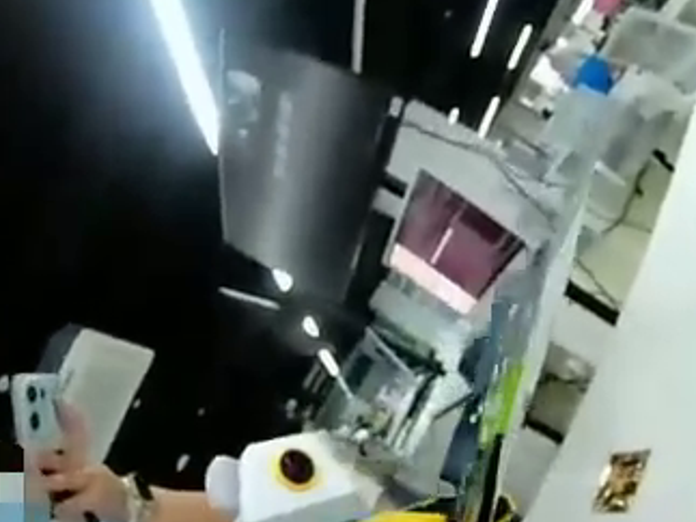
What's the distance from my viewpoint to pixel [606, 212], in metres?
3.007 metres or so.
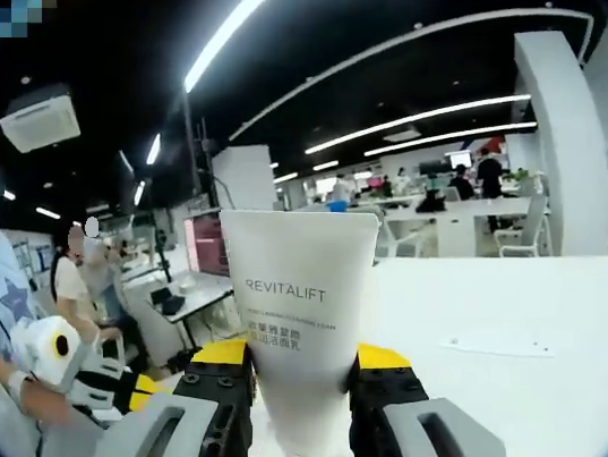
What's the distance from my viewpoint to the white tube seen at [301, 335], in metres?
0.077 metres or so.
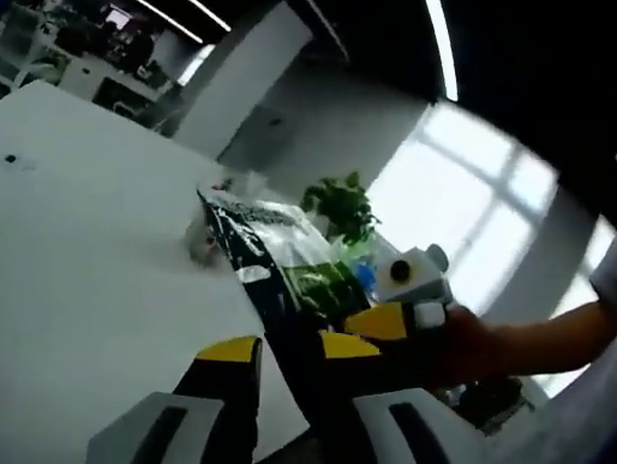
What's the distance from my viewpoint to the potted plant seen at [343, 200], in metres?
1.152 metres or so.
